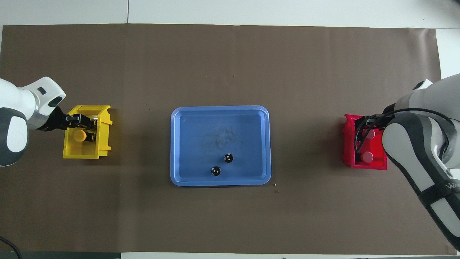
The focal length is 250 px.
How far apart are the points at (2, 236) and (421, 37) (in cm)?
159.9
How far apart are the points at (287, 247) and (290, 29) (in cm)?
75.6
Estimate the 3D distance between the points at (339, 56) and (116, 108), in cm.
81.3
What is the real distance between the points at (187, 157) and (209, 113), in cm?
16.7
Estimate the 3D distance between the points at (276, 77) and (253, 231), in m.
0.536
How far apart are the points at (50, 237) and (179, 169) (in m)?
0.478
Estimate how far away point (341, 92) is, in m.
0.874
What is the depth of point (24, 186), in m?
0.843
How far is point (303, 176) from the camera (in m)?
0.841
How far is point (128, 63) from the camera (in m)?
0.882
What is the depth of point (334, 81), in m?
0.877
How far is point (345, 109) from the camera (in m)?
0.862
